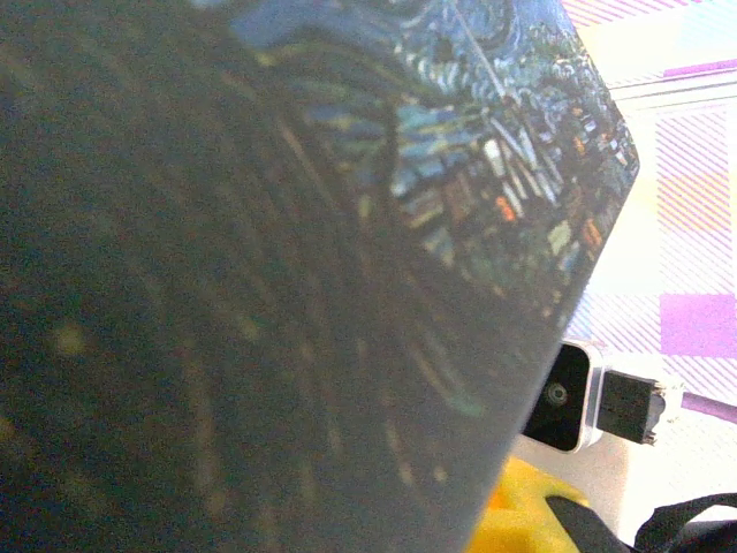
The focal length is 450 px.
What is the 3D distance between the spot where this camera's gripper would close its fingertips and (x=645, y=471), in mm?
139

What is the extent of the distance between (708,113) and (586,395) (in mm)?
702

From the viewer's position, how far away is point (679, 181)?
65.4 centimetres

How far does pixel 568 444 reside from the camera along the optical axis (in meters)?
0.166

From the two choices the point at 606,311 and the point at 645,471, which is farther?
the point at 606,311

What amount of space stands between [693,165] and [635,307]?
222mm

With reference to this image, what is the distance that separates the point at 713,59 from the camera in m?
0.603

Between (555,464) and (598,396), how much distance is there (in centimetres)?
3.2

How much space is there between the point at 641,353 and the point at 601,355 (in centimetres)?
56.8

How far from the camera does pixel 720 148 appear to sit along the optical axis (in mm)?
639

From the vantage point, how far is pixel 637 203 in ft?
2.209

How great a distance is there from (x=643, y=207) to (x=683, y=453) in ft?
1.142

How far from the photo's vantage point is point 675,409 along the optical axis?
0.562 feet

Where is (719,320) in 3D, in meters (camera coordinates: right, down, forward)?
(0.487, 0.058, 0.610)

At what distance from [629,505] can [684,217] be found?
618mm

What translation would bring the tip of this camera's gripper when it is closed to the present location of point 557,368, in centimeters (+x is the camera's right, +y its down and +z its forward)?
(7.5, 0.0, 8.2)

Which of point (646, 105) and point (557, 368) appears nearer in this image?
point (557, 368)

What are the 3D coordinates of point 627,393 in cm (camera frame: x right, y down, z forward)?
(9.6, 4.2, 16.2)

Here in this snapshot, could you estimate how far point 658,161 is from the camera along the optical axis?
66.9 centimetres

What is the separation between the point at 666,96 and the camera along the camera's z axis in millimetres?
658

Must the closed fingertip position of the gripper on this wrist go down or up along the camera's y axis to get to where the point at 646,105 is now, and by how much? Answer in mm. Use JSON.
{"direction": "up", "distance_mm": 294}

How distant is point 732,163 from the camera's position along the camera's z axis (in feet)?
2.067

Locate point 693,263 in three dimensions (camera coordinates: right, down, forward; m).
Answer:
(0.469, -0.021, 0.632)
